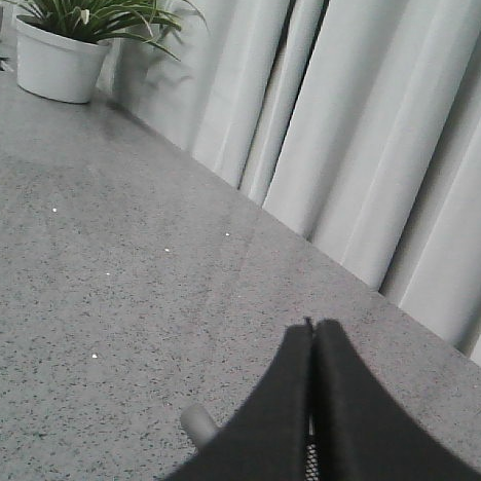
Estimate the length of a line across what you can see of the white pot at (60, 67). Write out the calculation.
Actual size ~ 12.7 cm
Edges: (42, 96), (61, 36)
Size in the image = sqrt((61 - 42)**2 + (96 - 36)**2) = 63 px
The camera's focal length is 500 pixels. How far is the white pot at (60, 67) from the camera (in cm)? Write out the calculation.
Depth = focal length * actual size / size in the image = 500 * 12.7 / 63 = 100.8 cm
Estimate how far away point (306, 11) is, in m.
0.797
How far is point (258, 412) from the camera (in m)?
0.077
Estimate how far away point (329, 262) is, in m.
0.765
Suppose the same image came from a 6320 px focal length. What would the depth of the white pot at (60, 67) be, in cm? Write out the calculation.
Depth = focal length * actual size / size in the image = 6320 * 12.7 / 63 = 1274.0 cm
